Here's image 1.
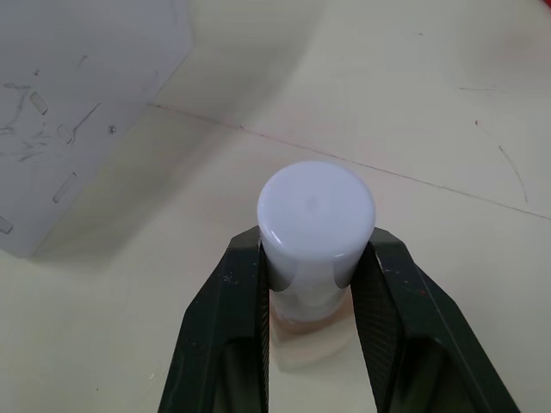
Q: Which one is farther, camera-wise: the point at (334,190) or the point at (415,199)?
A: The point at (415,199).
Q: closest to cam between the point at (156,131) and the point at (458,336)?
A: The point at (458,336).
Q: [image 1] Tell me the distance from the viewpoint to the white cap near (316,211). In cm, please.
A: About 7.5 centimeters.
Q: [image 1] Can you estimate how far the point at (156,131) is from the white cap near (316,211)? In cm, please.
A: About 17.3 centimeters.
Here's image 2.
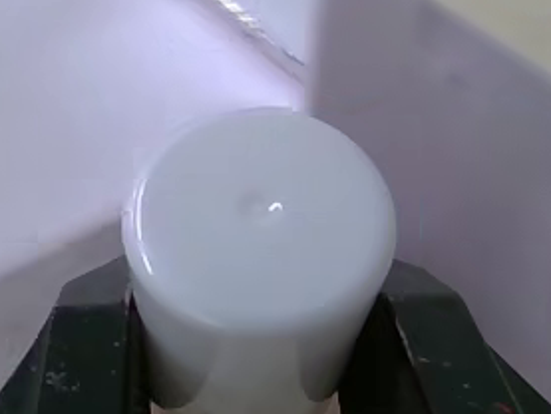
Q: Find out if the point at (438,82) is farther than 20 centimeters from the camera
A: Yes.
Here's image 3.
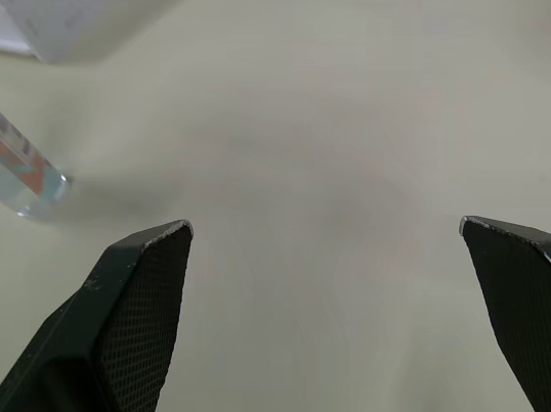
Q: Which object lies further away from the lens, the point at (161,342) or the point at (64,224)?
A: The point at (64,224).
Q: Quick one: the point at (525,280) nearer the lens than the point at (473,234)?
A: Yes.
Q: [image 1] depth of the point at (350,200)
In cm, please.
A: About 7.7 centimeters.
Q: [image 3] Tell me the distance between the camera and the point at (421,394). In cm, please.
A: About 10.2 centimeters.
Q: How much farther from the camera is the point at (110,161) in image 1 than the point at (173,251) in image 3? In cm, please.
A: 11.8 centimeters.
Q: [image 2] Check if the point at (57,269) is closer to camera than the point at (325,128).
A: No.
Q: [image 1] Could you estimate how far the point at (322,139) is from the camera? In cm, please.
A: About 20.9 centimeters.
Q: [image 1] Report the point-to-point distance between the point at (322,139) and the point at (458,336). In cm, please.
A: About 16.2 centimeters.
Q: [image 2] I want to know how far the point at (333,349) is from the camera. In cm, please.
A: About 8.0 centimeters.
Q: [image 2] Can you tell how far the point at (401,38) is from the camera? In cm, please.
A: About 22.2 centimeters.
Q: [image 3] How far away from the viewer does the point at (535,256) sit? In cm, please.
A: About 7.1 centimeters.
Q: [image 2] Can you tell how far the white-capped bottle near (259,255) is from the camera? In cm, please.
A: About 7.6 centimeters.
